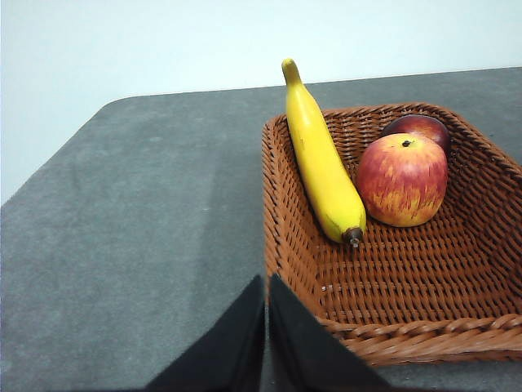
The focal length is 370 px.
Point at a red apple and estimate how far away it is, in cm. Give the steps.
Position in the image: (401, 180)
Edge pixels: (402, 133), (402, 226)
Apparent span = 226 - 133 = 93 px
Real span: about 7.5 cm
Depth = focal length * real span / apparent span = 370 * 7.5 / 93 = 29.8 cm
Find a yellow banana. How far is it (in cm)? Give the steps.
Position in the image: (322, 163)
Edge pixels: (296, 158), (333, 141)
Apparent span = sqrt((333 - 296)^2 + (158 - 141)^2) = 41 px
Real span: about 3.7 cm
Depth = focal length * real span / apparent span = 370 * 3.7 / 41 = 33.4 cm
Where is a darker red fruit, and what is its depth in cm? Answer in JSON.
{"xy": [420, 126], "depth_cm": 33.3}
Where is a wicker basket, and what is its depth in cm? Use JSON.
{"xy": [391, 327], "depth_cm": 17.5}
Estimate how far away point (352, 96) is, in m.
0.63
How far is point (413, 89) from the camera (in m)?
0.64
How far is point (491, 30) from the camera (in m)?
0.67
